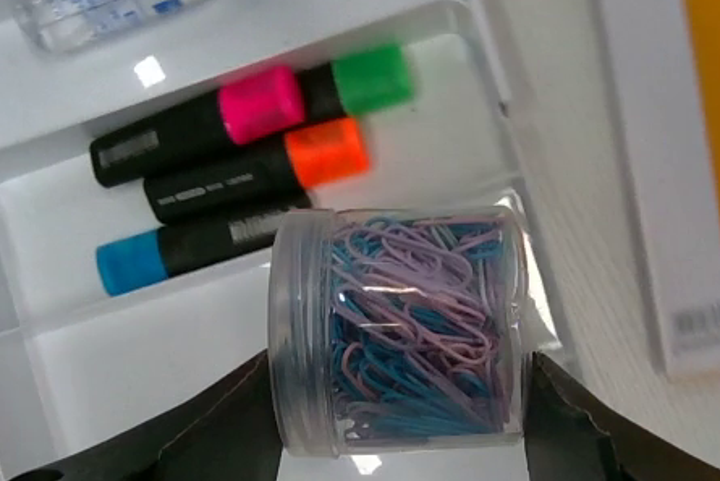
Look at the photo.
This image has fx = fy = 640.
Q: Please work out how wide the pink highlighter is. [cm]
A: 2.5 cm.
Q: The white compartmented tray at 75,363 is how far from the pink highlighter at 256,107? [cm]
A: 16.1 cm.
